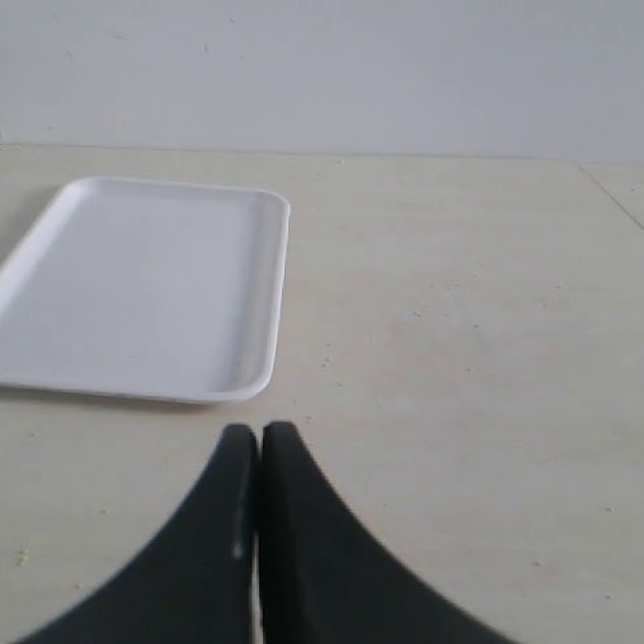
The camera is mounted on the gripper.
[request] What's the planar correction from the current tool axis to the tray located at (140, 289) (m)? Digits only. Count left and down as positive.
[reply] (+0.083, +0.088)
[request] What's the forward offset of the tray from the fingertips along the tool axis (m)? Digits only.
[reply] 0.338
